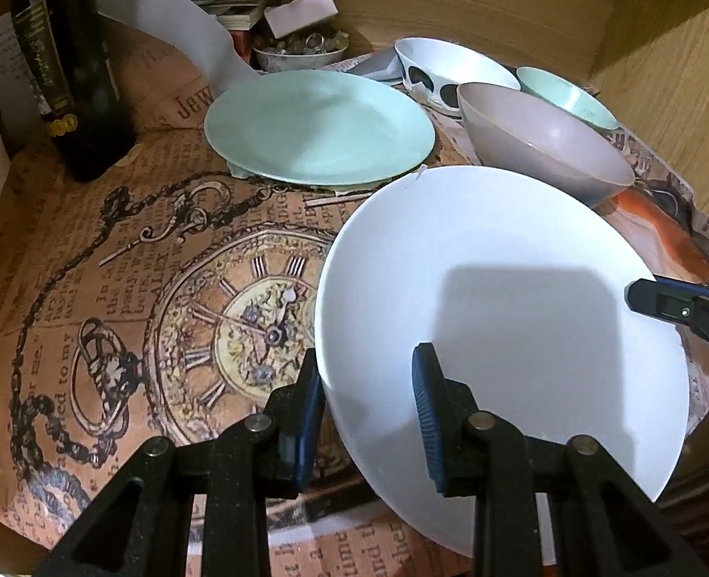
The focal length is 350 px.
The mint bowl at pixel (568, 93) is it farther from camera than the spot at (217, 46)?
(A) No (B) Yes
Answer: B
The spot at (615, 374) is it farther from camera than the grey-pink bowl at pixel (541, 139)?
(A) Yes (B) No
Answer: B
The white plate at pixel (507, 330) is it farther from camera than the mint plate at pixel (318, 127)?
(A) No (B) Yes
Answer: A
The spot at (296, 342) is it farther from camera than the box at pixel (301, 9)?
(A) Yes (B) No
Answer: B
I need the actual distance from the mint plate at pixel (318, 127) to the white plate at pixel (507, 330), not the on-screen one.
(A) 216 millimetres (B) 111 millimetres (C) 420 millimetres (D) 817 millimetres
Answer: A
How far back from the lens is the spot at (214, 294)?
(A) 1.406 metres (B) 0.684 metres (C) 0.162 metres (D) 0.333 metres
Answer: C
